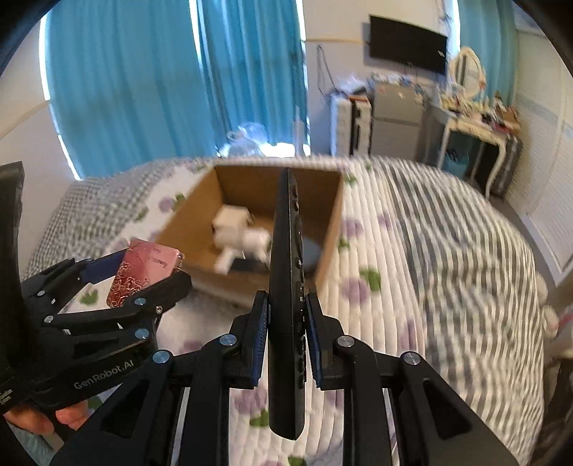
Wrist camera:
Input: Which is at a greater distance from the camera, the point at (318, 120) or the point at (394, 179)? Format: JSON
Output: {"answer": "point at (318, 120)"}
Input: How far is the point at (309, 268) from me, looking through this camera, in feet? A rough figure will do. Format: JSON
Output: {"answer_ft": 1}
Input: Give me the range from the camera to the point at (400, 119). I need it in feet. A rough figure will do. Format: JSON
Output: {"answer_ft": 4}
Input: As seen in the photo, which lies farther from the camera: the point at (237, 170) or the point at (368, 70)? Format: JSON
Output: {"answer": "point at (368, 70)"}
